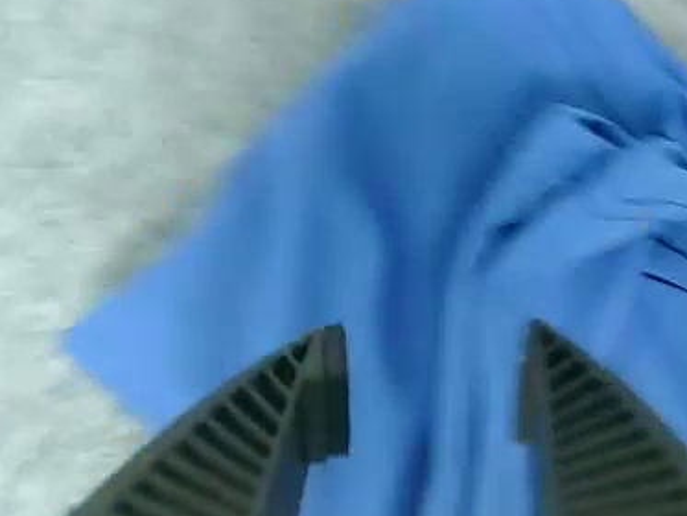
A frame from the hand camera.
Operator: How far is pixel (536, 23) to pixel (686, 240)? Answer in centimeters. Roughly is fine. Leave out the unit.
Robot: 8
Operator: how far between pixel (481, 117) and pixel (181, 336)
Answer in centimeters. Roughly is fine. Leave out the unit.
Robot: 11
Operator: I want to know how far pixel (634, 59) is from the camera. Answer in centimeters. Roughly is fine. Leave out the unit.
Robot: 23
Operator: Please tell me the depth of pixel (465, 432) as seen from the camera. Answer in centimeters. Roughly is fine. Leave out the unit.
Robot: 24
Operator: Depth of pixel (536, 23) from the viewer? Answer in centimeters. Roughly is fine. Leave out the unit.
Robot: 24
